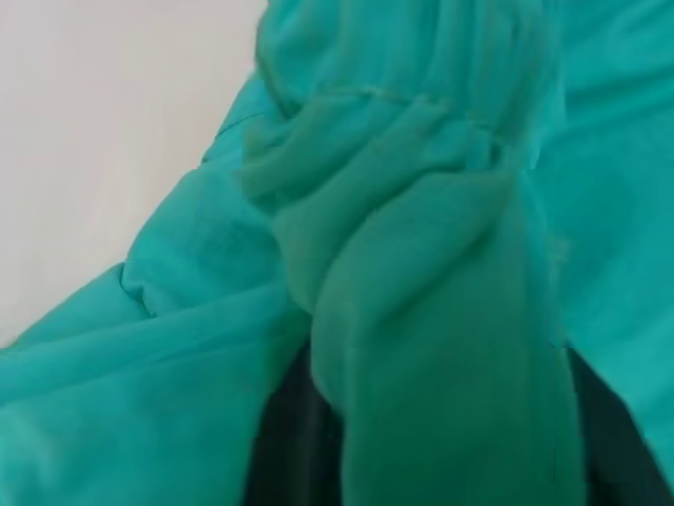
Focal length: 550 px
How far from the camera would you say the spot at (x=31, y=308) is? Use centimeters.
The depth is 20.4 centimeters.
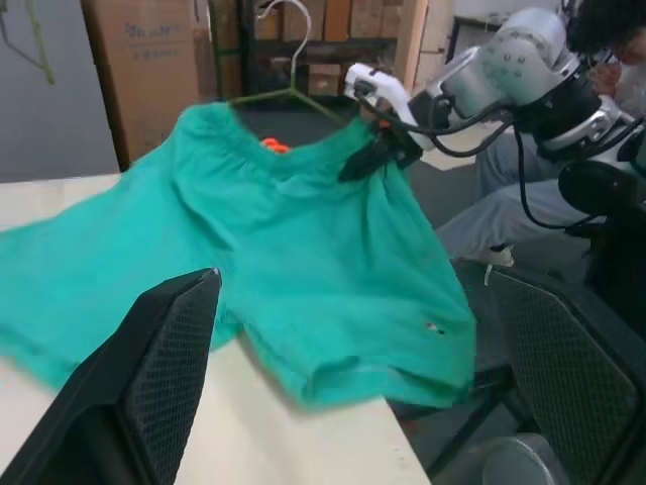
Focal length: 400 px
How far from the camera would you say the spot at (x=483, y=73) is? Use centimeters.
The depth is 34.6 centimeters.
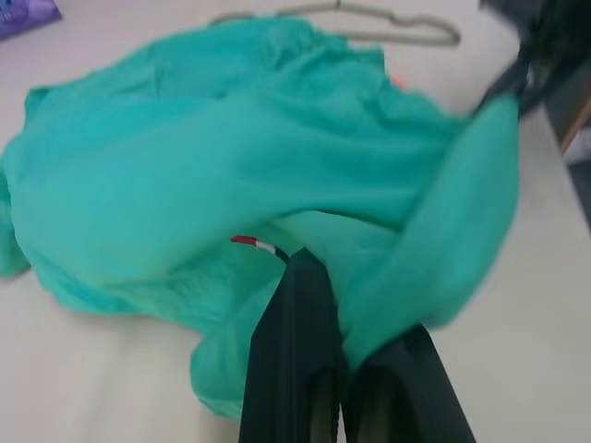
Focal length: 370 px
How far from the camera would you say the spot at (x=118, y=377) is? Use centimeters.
The depth is 17.8 centimeters.
